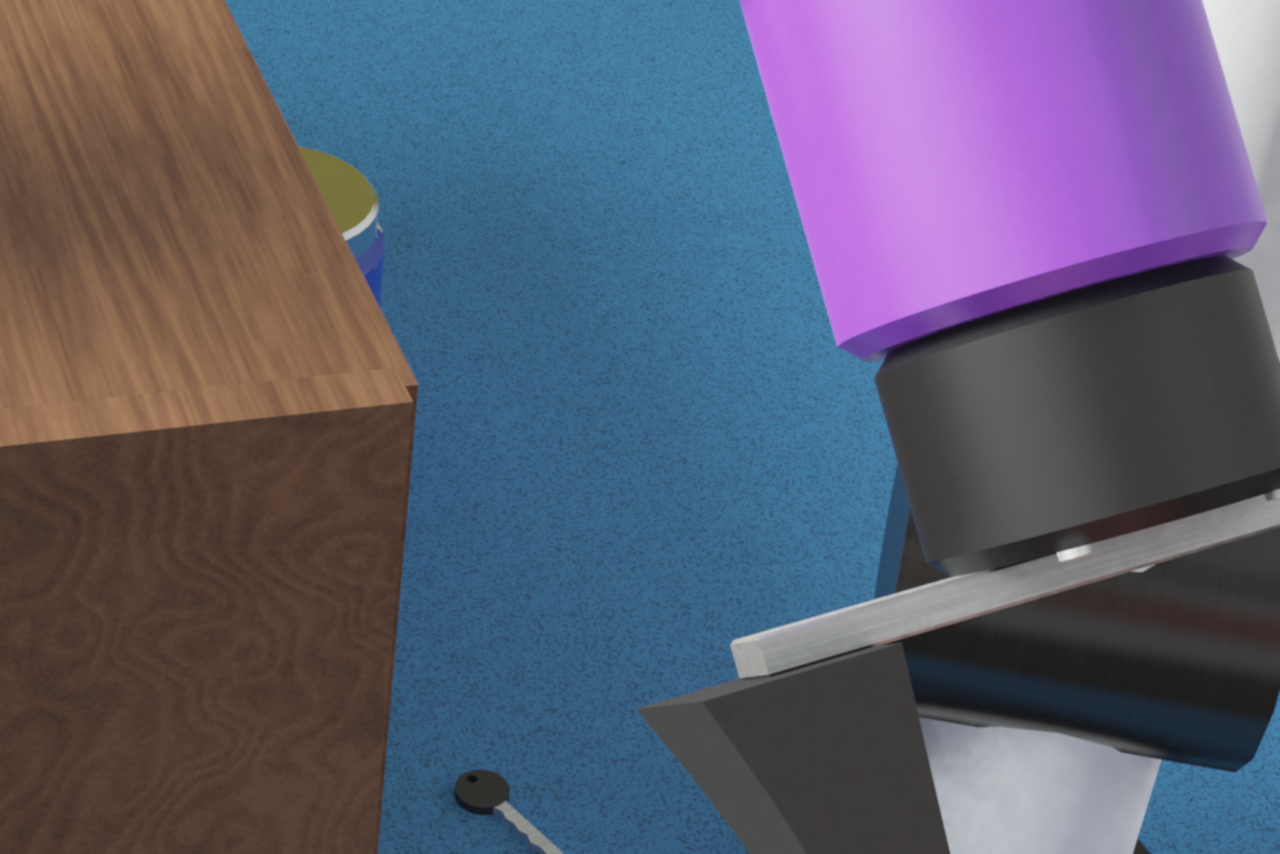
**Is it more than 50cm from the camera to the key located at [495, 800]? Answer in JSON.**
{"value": true}

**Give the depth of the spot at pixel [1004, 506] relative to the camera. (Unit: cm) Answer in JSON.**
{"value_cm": 38.0}

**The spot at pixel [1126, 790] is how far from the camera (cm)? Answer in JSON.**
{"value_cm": 82.0}

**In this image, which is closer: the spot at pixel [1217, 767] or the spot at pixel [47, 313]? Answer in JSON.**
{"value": "spot at pixel [47, 313]"}

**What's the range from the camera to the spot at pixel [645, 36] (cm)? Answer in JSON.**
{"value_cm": 144.8}

